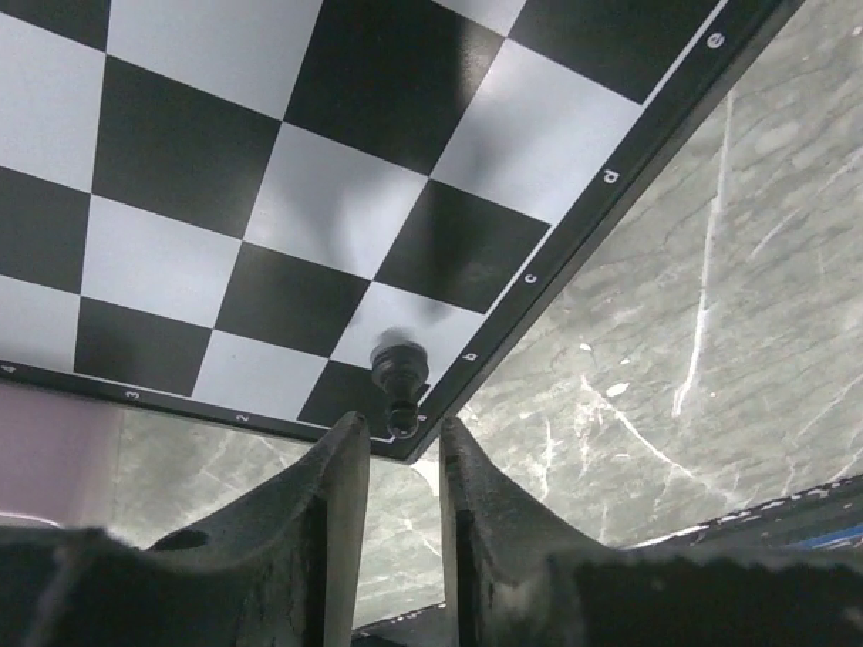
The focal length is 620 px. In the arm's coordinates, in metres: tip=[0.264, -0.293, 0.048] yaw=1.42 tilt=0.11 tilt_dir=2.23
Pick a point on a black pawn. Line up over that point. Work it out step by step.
Black pawn: pixel (398, 363)
Going straight down, the gripper lands at: (400, 342)
Error right in the image ≈ -0.001 m
Error up in the image ≈ -0.005 m
Image right, in the arm's axes = (cos(yaw), sin(yaw)) = (cos(1.42), sin(1.42)) = (0.150, 0.989)
Image up, in the arm's axes = (-sin(yaw), cos(yaw)) = (-0.989, 0.150)
Move = error right × image right + error up × image up = -0.001 × (0.150, 0.989) + (-0.005) × (-0.989, 0.150) = (0.005, -0.002) m
Goal = tip + move = (0.264, -0.293) + (0.005, -0.002) = (0.269, -0.295) m
Length of the move = √(0.005² + (-0.002)²) = 0.005 m
Already lined up (within 0.02 m)? 0.005 < 0.02, so yes
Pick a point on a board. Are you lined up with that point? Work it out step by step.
Board: pixel (168, 202)
Going straight down, the gripper lands at: (400, 342)
Error right in the image ≈ -0.048 m
Error up in the image ≈ 0.046 m
Image right, in the arm's axes = (cos(yaw), sin(yaw)) = (cos(1.42), sin(1.42)) = (0.150, 0.989)
Image up, in the arm's axes = (-sin(yaw), cos(yaw)) = (-0.989, 0.150)
Move = error right × image right + error up × image up = -0.048 × (0.150, 0.989) + 0.046 × (-0.989, 0.150) = (-0.053, -0.041) m
Goal = tip + move = (0.264, -0.293) + (-0.053, -0.041) = (0.211, -0.334) m
Length of the move = √((-0.053)² + (-0.041)²) = 0.067 m
Lined up (within 0.02 m)? 0.067 ≥ 0.02, so no
